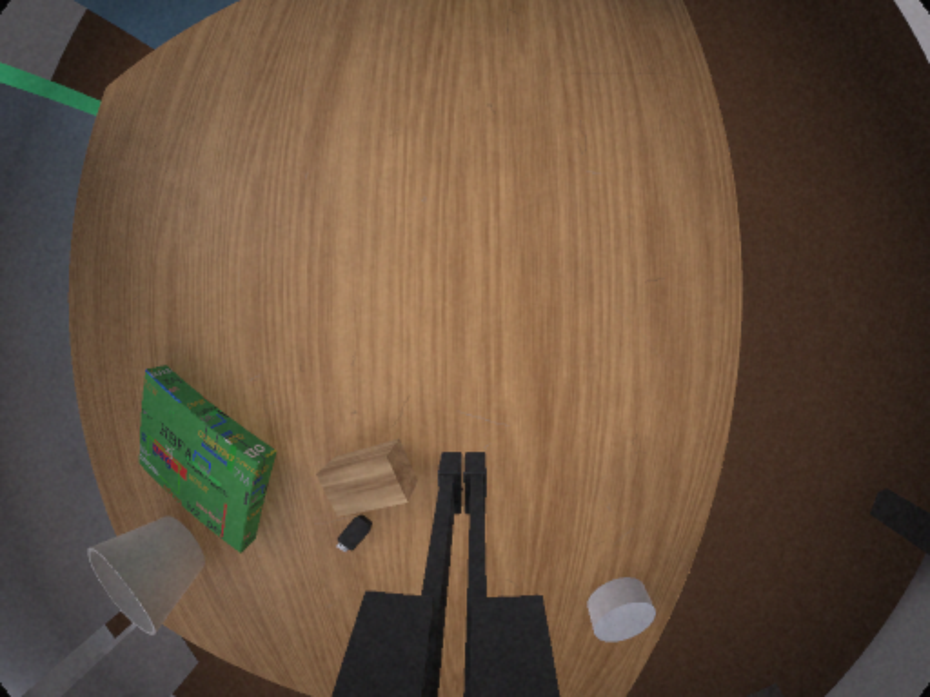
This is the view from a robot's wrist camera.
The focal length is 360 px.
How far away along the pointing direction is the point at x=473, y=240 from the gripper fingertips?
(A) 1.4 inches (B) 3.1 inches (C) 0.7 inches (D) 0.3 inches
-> B
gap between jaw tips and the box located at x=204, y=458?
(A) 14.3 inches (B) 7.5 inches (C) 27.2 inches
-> B
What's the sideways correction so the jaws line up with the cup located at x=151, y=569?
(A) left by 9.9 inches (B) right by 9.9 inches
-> A
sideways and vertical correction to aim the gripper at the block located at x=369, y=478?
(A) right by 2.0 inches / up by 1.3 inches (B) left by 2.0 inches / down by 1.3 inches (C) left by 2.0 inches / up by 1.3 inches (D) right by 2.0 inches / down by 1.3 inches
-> B
